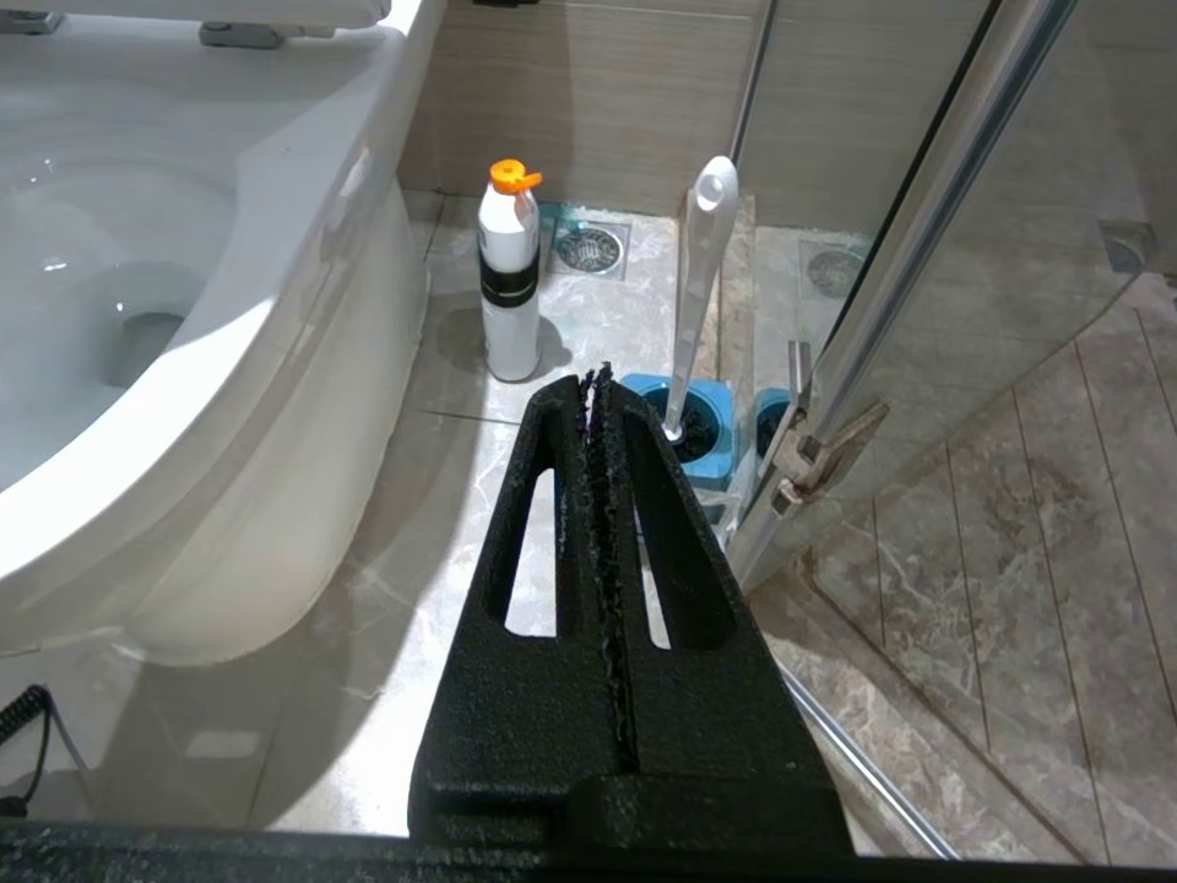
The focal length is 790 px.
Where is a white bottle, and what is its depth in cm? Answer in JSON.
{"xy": [508, 276], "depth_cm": 69.9}
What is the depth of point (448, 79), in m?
0.865
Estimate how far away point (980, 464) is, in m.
0.738
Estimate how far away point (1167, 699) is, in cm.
61.5
